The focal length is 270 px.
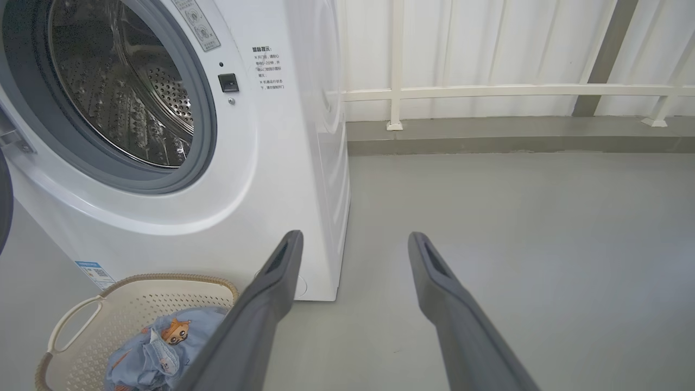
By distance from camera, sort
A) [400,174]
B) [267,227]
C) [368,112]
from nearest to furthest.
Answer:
[267,227] → [400,174] → [368,112]

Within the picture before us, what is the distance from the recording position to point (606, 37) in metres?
0.94

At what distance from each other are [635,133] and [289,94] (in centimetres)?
141.3

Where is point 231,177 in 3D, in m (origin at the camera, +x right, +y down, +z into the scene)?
(-0.174, -0.027, 0.416)

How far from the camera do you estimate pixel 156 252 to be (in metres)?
0.52

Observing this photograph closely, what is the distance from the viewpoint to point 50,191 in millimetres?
449

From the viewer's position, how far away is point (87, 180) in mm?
451

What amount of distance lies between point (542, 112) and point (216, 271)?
1464mm

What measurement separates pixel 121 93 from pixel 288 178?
1.706 ft

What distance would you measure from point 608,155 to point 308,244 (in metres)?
1.27

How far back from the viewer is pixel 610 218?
0.72m

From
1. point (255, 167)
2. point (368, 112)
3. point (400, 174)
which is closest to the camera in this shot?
point (255, 167)

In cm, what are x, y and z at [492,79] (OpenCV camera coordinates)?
(59.9, -47.3, 107.6)

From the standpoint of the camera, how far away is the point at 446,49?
1049mm

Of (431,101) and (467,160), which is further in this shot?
(431,101)

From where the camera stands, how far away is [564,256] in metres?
0.63

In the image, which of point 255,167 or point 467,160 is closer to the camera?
point 255,167

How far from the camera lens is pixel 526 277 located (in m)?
0.59

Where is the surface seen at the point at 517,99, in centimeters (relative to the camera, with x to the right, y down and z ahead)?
(79.0, -44.0, 120.6)

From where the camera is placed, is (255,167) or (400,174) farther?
(400,174)

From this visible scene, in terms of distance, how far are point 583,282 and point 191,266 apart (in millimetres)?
825

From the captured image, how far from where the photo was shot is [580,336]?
0.47 meters

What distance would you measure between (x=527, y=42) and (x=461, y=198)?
27.20 inches
